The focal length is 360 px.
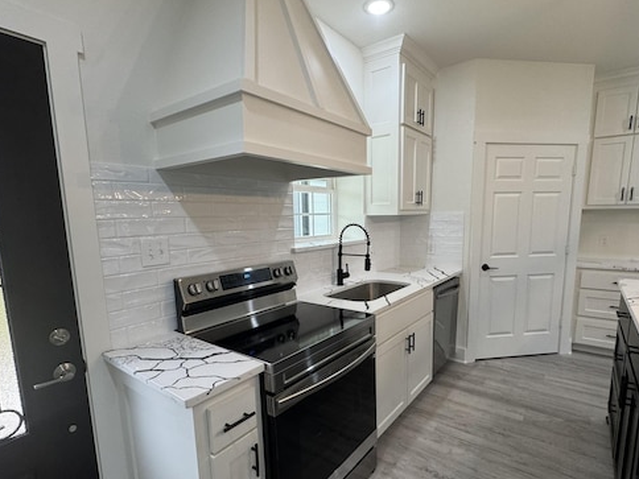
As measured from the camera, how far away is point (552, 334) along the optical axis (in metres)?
3.28

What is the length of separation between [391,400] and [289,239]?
1.18m

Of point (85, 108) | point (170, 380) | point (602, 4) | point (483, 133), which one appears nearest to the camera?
point (170, 380)

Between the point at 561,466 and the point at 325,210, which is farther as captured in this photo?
the point at 325,210

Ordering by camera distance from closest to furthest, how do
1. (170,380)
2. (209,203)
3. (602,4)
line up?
(170,380)
(209,203)
(602,4)

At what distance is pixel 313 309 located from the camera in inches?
78.3

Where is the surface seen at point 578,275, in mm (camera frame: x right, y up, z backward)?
(2507, -354, -3350)

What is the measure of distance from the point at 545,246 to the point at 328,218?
79.5 inches

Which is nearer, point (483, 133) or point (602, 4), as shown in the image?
point (602, 4)

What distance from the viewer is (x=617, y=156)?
10.9 feet

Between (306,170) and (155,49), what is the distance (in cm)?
81

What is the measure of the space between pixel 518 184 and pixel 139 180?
118 inches

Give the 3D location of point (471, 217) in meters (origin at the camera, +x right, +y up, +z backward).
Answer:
(1.35, 0.19, -3.15)

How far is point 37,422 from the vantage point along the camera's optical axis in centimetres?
125

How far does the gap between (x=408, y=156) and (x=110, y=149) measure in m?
2.14

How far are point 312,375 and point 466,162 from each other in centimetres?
251

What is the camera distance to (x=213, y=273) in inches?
68.2

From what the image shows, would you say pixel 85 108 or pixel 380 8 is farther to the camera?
pixel 380 8

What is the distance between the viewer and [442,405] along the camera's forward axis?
250 centimetres

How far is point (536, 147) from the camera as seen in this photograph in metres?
3.13

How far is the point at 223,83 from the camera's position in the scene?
1.32 m

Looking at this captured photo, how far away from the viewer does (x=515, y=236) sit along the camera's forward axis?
3177 mm

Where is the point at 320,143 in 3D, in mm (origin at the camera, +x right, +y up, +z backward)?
(6, 415, -1612)
